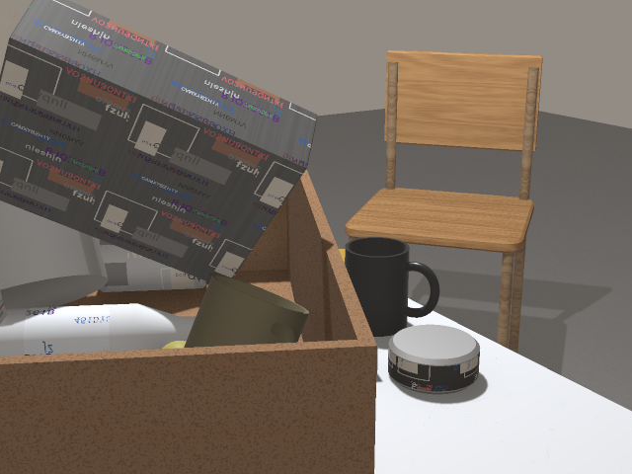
(1) Please tell me the depth of the mug @ 386,282 as seen from the camera. Use centimetres.
Solution: Estimated at 89 cm.
(2) Give an estimate of the distance between the mug @ 386,282 and the box @ 138,141. Use centimetres.
Solution: I'd say 34 cm.
(3) the box @ 138,141 vs the spot at 17,405, which is further away
Solution: It's the box @ 138,141.
(4) please estimate depth for the can @ 434,358
Use centimetres.
Solution: 77 cm or so.
(5) Please report the distance between the lens and the spot at 142,339. Use centimetres.
Solution: Its depth is about 80 cm.
(6) From the camera, how far is the spot at 193,280, in centimetres?
Solution: 100 cm.
(7) Next, the distance between the spot at 193,280 and the can @ 434,358. Use centimetres.
Solution: ~34 cm
(8) How far off is the spot at 500,353 from whoever took this picture, in centimetres?
Solution: Its depth is about 87 cm.
